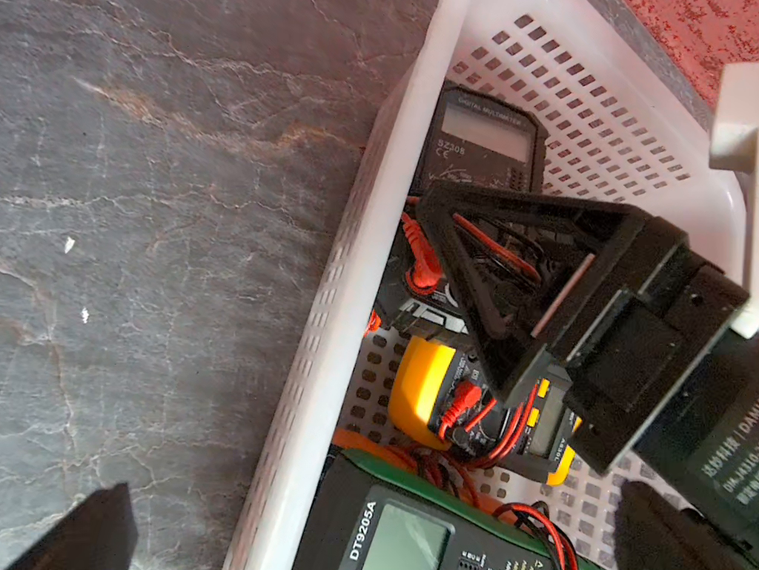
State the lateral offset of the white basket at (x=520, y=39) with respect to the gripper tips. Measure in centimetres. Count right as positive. 7.5
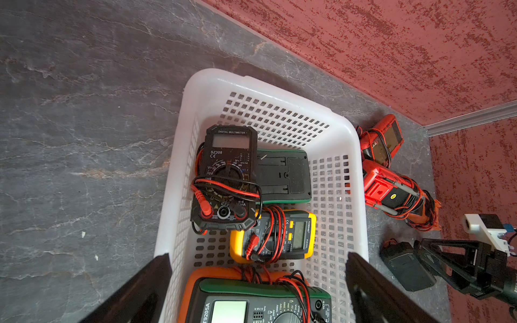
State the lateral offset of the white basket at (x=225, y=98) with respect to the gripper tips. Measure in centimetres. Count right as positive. -3.8
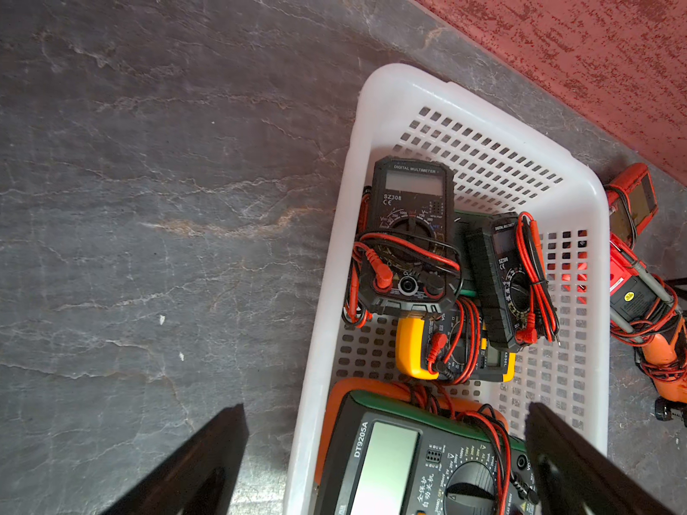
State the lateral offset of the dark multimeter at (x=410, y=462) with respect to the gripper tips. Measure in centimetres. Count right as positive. 1.8
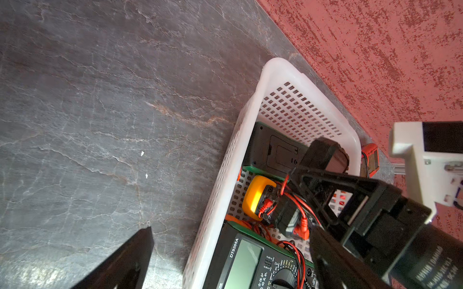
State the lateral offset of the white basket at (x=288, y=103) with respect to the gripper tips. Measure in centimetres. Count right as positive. 10.0
